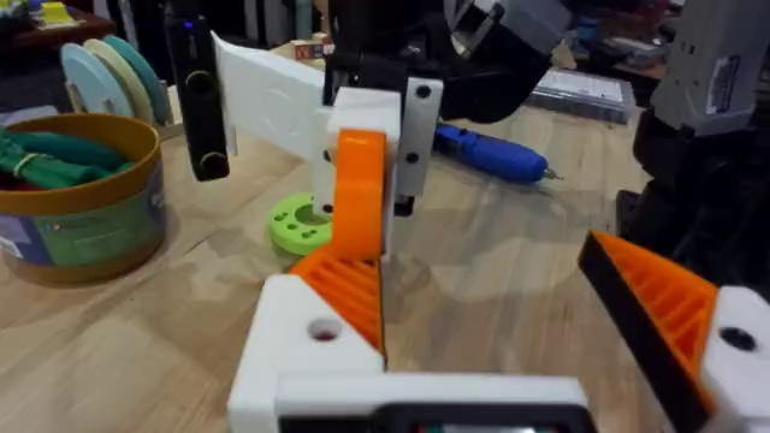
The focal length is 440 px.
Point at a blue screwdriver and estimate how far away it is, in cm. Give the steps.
Position in the image: (493, 149)
Edges: (485, 172), (495, 138)
Size in the image = sqrt((495 - 485)^2 + (172 - 138)^2) = 35 px
Physical size ≈ 4.4 cm
Depth = focal length * physical size / size in the image = 440 * 4.4 / 35 = 55.3 cm
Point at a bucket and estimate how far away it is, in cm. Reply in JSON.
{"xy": [84, 212], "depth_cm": 32.1}
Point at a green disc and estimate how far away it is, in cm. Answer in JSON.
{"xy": [301, 223], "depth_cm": 44.9}
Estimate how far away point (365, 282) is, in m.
0.151
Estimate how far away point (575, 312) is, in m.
0.393
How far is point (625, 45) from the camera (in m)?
1.348
